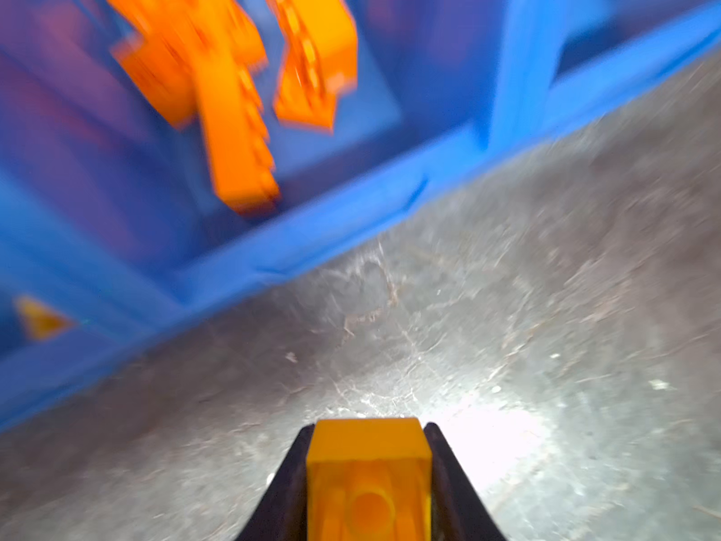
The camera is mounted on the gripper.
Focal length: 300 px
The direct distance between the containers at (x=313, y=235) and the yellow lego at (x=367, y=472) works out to 7.6cm.
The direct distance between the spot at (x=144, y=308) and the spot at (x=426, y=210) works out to 13.9cm.
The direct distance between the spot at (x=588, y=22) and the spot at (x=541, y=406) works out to 22.2cm.
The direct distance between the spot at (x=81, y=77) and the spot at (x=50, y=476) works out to 17.6cm.
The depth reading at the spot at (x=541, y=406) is 16.6cm.
